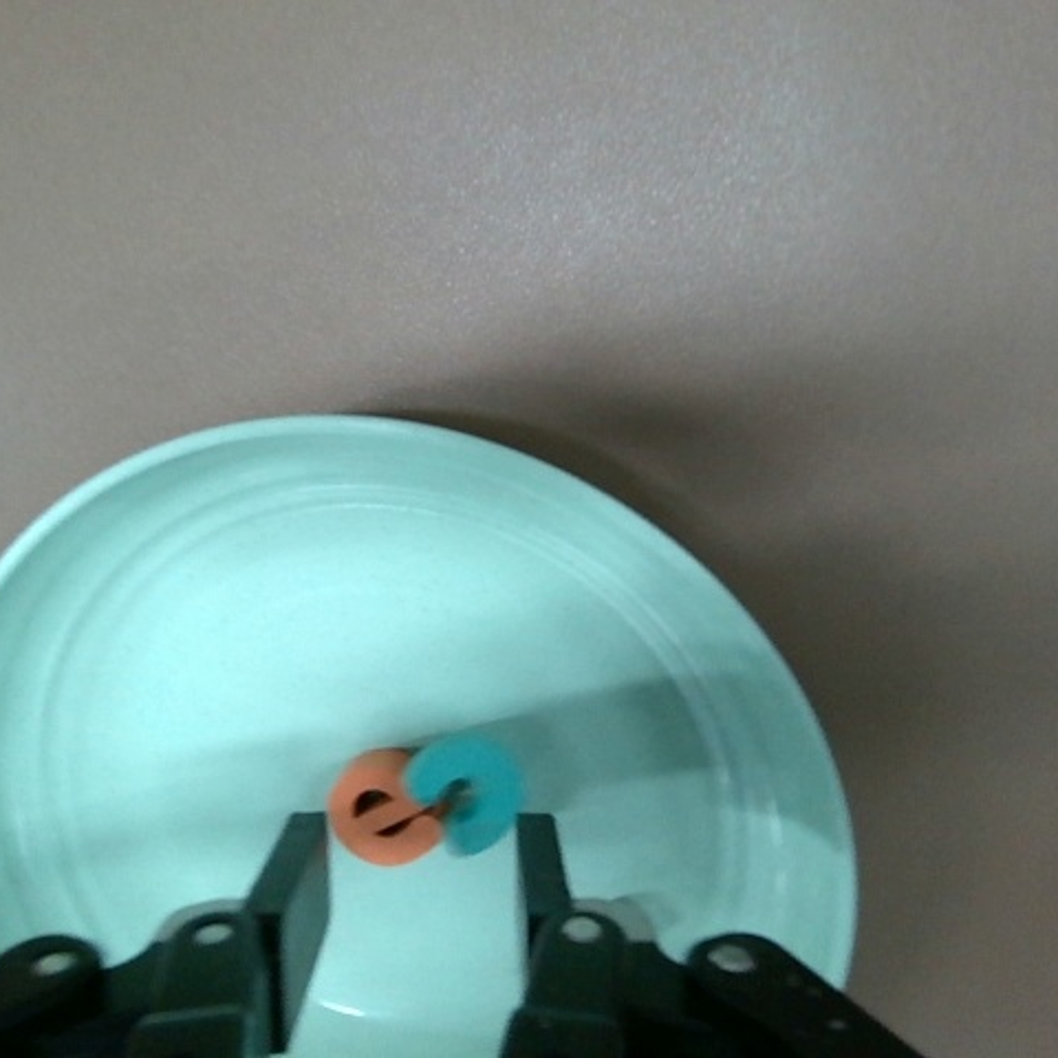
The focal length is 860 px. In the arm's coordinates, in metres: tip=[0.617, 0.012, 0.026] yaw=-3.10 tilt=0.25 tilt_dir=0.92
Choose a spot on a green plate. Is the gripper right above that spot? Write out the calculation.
Green plate: at (267, 600)
Where the gripper would land: (436, 810)
Gap right in the image ≈ -0.039 m
Gap up in the image ≈ 0.042 m
Image right, in the arm's axes = (cos(yaw), sin(yaw)) = (cos(-3.10), sin(-3.10)) = (-0.999, -0.042)
Image up, in the arm's axes = (-sin(yaw), cos(yaw)) = (0.042, -0.999)
Move = gap right · image right + gap up · image up = -0.039 · (-0.999, -0.042) + 0.042 · (0.042, -0.999) = (0.041, -0.040) m
Goal = tip + move = (0.617, 0.012) + (0.041, -0.040) = (0.658, -0.028) m
Length of the move = √(0.041² + (-0.040)²) = 0.057 m
Lined up (within 0.02 m)? 0.057 ≥ 0.02, so no
